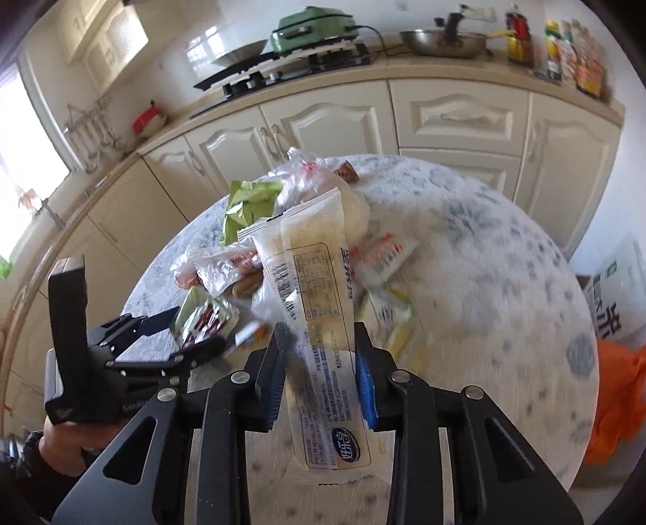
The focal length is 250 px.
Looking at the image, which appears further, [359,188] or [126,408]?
[359,188]

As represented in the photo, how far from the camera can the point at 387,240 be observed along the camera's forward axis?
22.1cm

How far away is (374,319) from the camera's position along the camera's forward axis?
0.527ft

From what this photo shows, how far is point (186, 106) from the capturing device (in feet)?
4.153

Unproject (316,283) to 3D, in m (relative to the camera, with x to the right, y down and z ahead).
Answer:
(0.000, 0.008, 0.109)

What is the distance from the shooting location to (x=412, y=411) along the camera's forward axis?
6.1cm

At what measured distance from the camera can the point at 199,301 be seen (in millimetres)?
214

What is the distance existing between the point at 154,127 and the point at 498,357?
1.973 meters

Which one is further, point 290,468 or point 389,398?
point 290,468

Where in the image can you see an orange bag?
(614, 392)

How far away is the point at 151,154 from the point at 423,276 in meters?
1.330

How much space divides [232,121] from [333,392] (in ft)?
2.945

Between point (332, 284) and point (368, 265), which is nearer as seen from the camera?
point (332, 284)

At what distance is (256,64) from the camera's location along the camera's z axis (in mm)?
685

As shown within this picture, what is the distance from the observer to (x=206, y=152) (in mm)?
886

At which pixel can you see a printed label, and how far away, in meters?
(315, 307), 0.107 meters

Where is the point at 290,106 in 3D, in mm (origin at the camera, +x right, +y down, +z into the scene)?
(-79, -480, 640)

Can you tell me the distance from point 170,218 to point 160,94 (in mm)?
973

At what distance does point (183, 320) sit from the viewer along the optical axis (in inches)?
8.52
